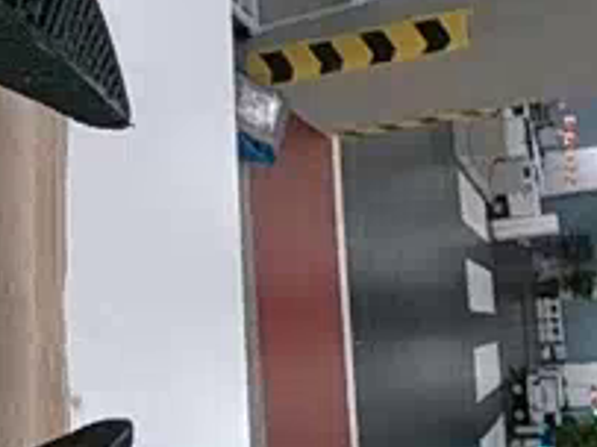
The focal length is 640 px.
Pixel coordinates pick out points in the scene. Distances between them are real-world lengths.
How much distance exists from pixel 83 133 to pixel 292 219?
238.6cm

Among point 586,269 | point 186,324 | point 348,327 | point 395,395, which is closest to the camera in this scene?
point 186,324

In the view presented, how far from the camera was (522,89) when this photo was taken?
2553 mm

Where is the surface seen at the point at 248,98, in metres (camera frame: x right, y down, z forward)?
(-0.156, -0.408, 2.179)

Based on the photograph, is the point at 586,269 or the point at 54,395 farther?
the point at 586,269

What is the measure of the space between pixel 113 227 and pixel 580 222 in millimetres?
10983

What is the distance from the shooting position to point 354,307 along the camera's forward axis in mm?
3300

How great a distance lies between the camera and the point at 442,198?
5723 mm

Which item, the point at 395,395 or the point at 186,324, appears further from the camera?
the point at 395,395

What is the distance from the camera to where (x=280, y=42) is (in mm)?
2332

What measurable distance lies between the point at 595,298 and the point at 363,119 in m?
8.702

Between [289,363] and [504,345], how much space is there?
21.682ft

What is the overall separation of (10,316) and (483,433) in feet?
21.907

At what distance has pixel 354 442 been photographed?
3071mm

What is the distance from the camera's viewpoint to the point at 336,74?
7.814ft

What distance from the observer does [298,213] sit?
2.828 m

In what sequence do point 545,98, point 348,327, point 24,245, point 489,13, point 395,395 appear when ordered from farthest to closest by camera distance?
point 395,395 → point 348,327 → point 545,98 → point 489,13 → point 24,245

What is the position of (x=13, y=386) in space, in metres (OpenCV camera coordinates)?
(-0.118, 0.069, 0.278)

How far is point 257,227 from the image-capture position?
2.468 metres

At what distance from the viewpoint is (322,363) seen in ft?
9.385

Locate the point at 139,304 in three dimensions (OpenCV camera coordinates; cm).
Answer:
(-9.4, 4.9, 39.6)

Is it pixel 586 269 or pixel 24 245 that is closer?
pixel 24 245

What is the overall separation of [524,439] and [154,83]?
30.043 ft
